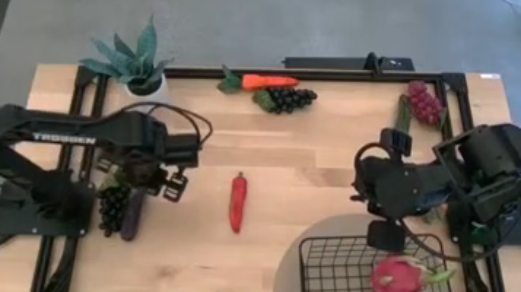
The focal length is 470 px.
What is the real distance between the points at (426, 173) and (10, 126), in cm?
56.9
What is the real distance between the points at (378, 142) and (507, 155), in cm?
20.3
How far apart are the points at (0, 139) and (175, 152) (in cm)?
27.3
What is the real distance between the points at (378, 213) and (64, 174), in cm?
61.5
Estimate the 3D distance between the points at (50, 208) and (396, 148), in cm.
66.4
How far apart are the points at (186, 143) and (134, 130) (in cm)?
10.3
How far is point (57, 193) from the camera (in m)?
0.896
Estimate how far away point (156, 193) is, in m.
0.932
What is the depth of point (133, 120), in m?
0.756
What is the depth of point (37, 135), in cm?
68.8
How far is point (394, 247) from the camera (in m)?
0.667
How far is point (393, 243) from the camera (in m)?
0.666
